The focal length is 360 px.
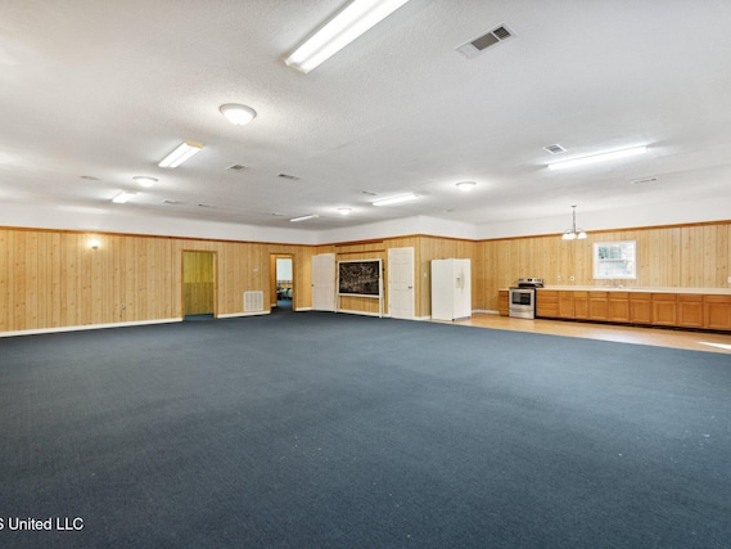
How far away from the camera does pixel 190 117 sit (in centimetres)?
382

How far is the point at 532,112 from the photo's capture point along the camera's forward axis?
11.7 feet

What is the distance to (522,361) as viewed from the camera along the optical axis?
514cm

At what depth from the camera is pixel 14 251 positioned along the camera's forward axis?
27.6 feet

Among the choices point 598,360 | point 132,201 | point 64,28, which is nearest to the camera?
point 64,28

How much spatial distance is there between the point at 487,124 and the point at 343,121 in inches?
60.8

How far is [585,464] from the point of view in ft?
7.87

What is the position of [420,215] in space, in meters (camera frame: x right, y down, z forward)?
(1.55, -1.63, 10.01)

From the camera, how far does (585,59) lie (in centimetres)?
266

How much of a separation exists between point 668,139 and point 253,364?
610 centimetres

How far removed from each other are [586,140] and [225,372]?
542 centimetres

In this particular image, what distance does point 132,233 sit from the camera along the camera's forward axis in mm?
9850

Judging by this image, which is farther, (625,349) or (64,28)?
(625,349)

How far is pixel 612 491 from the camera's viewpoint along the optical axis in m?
2.09

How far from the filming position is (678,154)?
15.7ft

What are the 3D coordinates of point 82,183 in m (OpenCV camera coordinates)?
(-4.84, -1.57, 6.50)

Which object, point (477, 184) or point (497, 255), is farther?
point (497, 255)

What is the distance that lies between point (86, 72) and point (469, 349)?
576cm

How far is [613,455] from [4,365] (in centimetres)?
757

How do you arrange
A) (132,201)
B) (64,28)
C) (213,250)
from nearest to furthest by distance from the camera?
(64,28) < (132,201) < (213,250)

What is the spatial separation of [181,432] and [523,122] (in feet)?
14.4

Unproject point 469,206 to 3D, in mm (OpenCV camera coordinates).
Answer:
(2517, -1632, 8626)

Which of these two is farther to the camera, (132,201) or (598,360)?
(132,201)
